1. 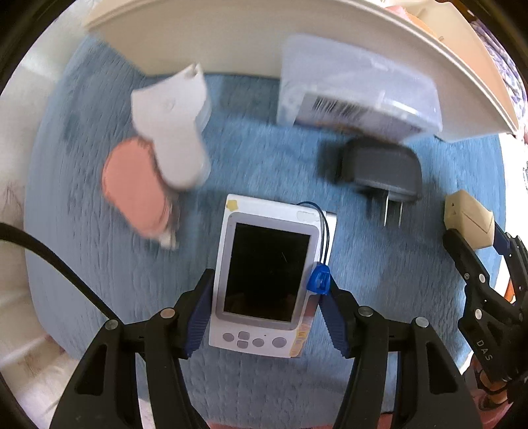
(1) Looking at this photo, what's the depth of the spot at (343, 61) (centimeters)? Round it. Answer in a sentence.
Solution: The distance from the camera to the spot at (343, 61) comes out to 6 cm.
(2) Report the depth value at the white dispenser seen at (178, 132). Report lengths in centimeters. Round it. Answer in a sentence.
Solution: The camera sees the white dispenser seen at (178, 132) at a depth of 10 cm.
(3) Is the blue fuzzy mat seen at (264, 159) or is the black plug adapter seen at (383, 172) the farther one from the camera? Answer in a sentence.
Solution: Of the two, the blue fuzzy mat seen at (264, 159) and the black plug adapter seen at (383, 172), the farther is the blue fuzzy mat.
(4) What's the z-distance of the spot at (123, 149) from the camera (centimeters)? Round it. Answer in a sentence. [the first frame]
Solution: From the look of it, the spot at (123, 149) is 10 cm from the camera.
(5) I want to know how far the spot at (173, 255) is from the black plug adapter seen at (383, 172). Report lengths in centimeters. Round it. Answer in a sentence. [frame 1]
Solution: A string stretched from the spot at (173, 255) to the black plug adapter seen at (383, 172) would measure 14 cm.
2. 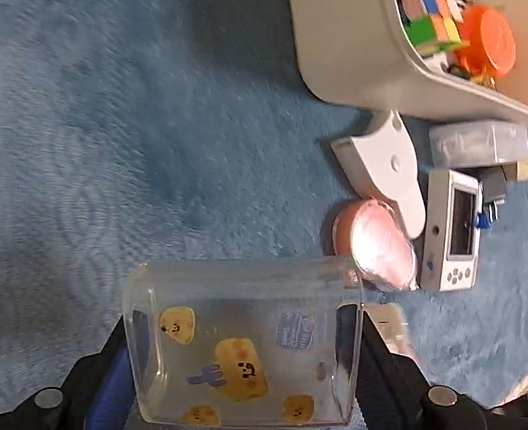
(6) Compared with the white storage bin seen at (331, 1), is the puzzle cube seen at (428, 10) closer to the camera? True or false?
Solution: false
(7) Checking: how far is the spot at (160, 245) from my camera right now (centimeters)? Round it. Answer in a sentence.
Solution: The image puts the spot at (160, 245) at a depth of 19 cm.
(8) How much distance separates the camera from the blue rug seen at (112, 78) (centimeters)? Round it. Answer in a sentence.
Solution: The z-distance from the camera to the blue rug seen at (112, 78) is 17 cm.
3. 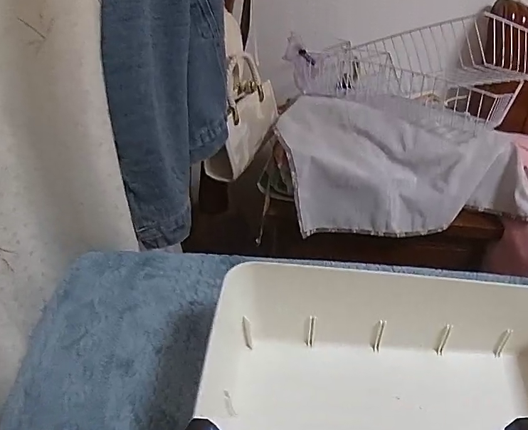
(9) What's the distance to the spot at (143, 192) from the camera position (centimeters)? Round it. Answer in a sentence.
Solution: In camera coordinates, the spot at (143, 192) has a depth of 62 cm.
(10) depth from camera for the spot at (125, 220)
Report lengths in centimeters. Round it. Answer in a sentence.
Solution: The camera sees the spot at (125, 220) at a depth of 51 cm.
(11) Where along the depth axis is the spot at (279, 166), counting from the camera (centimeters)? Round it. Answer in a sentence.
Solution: In this image, the depth of the spot at (279, 166) is roughly 82 cm.
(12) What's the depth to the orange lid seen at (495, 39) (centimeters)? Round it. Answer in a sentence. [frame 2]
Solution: The orange lid seen at (495, 39) sits 31 cm from the camera.
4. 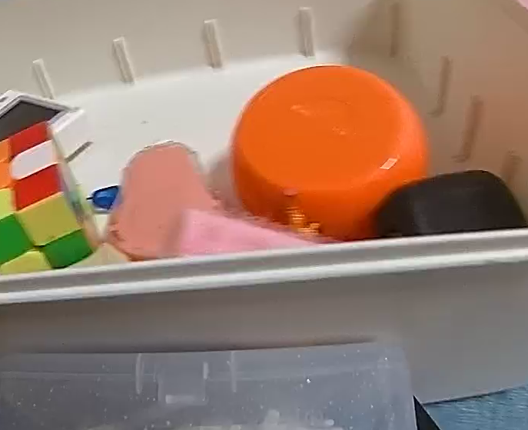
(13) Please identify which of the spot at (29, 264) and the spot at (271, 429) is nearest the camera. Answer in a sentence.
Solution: Checking the spot at (29, 264) against the spot at (271, 429), the one with less depth is the spot at (271, 429).
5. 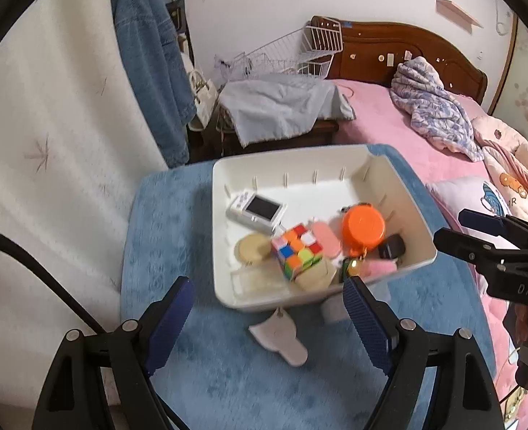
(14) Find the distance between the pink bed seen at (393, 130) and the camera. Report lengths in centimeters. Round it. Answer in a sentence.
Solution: From the lens, the pink bed seen at (393, 130) is about 76 cm away.
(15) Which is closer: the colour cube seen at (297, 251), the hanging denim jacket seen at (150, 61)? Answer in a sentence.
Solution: Looking at the colour cube seen at (297, 251) and the hanging denim jacket seen at (150, 61), what sits nearer the lens is the colour cube.
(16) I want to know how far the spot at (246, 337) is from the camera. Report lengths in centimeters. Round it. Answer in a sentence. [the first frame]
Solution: The spot at (246, 337) is at a depth of 9 cm.
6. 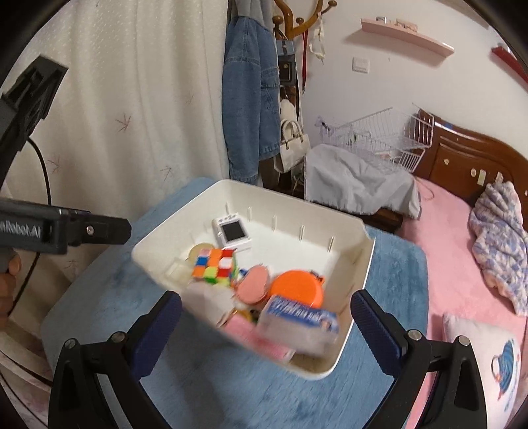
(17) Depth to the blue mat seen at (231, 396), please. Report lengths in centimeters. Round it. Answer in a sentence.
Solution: Along the camera's viewing axis, the blue mat seen at (231, 396) is 19 cm out.
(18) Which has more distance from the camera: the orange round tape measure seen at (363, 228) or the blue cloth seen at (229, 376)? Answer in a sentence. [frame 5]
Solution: Comparing how far the blue cloth seen at (229, 376) and the orange round tape measure seen at (363, 228) are from the camera, the farther is the orange round tape measure.
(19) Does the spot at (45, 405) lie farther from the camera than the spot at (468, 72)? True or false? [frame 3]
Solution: false
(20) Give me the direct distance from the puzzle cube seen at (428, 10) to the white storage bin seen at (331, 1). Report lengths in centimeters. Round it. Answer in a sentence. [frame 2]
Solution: In the real scene, the puzzle cube seen at (428, 10) and the white storage bin seen at (331, 1) are separated by 9 cm, point to point.
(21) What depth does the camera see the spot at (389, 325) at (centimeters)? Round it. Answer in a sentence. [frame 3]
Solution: Seen from the camera, the spot at (389, 325) lies at a depth of 34 cm.
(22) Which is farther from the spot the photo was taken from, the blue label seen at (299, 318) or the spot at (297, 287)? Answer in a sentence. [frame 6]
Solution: Checking the blue label seen at (299, 318) against the spot at (297, 287), the farther from the camera turns out to be the spot at (297, 287).
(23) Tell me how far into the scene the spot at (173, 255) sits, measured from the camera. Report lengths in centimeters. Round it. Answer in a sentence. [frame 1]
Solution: Relative to the camera, the spot at (173, 255) sits at a depth of 12 cm.
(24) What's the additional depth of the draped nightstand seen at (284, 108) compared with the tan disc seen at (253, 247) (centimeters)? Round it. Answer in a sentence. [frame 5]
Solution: The additional distance from the camera to the draped nightstand seen at (284, 108), beyond the tan disc seen at (253, 247), is 48 cm.
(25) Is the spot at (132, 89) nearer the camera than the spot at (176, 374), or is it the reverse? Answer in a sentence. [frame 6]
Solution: Between the spot at (176, 374) and the spot at (132, 89), the nearer to the camera turns out to be the spot at (176, 374).
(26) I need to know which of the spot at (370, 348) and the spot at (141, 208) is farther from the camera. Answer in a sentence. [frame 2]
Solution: Comparing the spot at (141, 208) and the spot at (370, 348), the more distant object is the spot at (141, 208).
